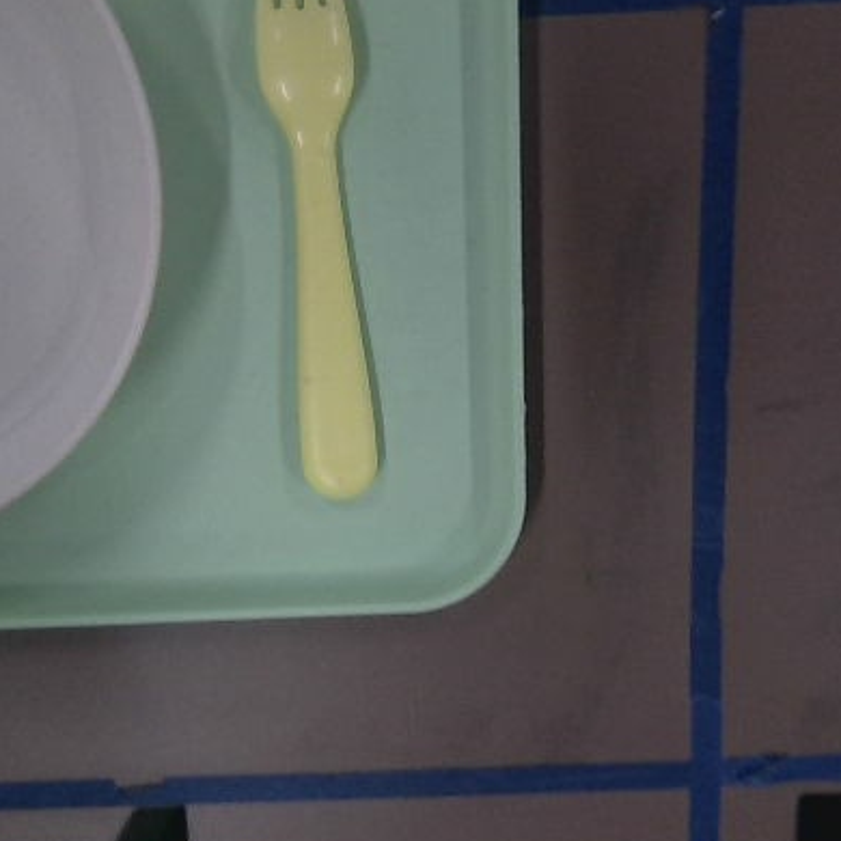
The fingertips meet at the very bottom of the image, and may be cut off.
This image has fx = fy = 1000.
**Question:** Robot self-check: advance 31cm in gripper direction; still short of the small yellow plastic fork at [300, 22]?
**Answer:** No.

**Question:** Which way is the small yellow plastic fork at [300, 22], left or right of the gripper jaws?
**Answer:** Left.

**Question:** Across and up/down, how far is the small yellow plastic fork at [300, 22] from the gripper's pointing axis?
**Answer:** Left: 4.3cm; up: 16.3cm.

